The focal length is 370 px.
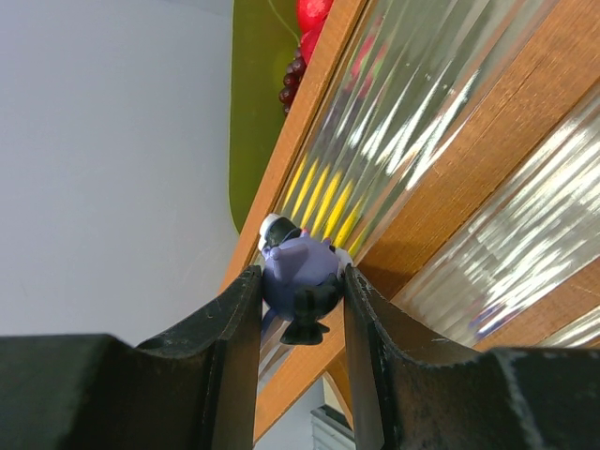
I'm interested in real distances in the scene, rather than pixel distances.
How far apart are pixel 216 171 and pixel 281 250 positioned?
517 mm

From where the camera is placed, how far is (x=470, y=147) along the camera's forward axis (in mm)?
109

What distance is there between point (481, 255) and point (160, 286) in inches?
18.47

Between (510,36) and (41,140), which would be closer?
(510,36)

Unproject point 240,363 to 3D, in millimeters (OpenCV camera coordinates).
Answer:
(-17, 33, 91)

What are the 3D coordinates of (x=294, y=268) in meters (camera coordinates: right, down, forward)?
(-0.004, 0.013, 0.129)

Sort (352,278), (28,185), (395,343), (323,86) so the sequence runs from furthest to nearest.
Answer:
(28,185), (323,86), (352,278), (395,343)

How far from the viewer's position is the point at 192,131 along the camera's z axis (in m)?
0.59

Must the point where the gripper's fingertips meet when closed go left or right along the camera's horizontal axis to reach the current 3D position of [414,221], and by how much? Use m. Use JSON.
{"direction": "right", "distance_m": 0.039}

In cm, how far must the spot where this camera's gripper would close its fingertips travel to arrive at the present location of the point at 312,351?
5.8

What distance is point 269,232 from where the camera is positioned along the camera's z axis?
160 mm

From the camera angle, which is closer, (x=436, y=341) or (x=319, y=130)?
(x=436, y=341)

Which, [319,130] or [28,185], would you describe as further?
[28,185]

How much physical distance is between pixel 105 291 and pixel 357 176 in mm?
487

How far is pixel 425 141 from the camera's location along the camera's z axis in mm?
128

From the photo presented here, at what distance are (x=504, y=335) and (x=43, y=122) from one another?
1.869ft

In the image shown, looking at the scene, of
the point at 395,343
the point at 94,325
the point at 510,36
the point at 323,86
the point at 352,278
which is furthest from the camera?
the point at 94,325

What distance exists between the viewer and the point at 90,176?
50.7 centimetres

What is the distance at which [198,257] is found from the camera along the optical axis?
0.60 meters

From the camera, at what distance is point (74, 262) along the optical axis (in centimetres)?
49.8

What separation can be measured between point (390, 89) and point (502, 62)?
0.04m

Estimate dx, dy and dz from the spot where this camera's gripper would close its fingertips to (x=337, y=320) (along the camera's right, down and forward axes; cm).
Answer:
(1.5, 2.3, 1.9)

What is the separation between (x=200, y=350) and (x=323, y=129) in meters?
0.13

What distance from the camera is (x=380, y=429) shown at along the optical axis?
7.4 cm

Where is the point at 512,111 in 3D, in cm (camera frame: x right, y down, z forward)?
(5.5, -3.2, 9.9)

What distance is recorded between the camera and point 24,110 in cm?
46.4

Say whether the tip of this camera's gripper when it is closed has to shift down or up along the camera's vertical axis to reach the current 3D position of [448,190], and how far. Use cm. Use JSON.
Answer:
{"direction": "up", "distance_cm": 3.1}
